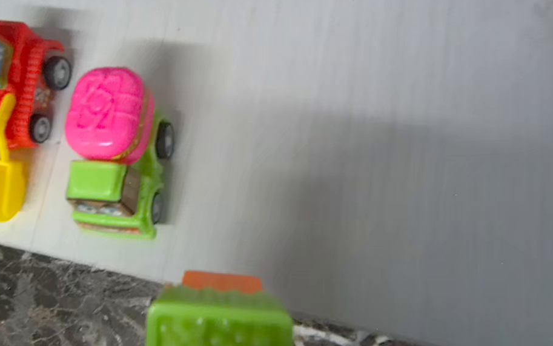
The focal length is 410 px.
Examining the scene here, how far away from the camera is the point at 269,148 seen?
153 millimetres

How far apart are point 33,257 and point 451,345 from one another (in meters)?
0.200

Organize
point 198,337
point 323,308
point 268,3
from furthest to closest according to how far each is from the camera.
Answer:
point 268,3 > point 323,308 > point 198,337

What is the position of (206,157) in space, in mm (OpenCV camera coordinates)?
(-28, -5, 152)

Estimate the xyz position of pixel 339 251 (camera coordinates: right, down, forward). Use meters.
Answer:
(0.020, 0.025, 0.146)

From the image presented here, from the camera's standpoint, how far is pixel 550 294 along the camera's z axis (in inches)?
5.69

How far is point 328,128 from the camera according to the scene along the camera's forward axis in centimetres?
15.4

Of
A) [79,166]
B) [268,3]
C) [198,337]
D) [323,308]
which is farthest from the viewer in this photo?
[268,3]

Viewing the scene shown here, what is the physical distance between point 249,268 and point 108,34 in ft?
0.352

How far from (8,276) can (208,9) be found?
0.174 m

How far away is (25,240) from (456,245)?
0.509 ft

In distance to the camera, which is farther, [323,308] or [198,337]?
[323,308]

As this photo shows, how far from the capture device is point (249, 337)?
7.4 centimetres

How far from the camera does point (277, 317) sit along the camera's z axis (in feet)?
0.246

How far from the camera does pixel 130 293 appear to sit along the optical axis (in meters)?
0.207

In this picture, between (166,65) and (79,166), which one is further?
(166,65)

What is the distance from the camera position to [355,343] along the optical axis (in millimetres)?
204

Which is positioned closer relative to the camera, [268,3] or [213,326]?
[213,326]

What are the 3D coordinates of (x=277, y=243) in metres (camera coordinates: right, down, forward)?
(-0.001, 0.023, 0.147)

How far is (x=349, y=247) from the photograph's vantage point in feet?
0.481

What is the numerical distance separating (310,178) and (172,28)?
8.0 cm

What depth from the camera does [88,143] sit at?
0.393 ft

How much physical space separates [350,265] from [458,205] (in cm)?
4.0
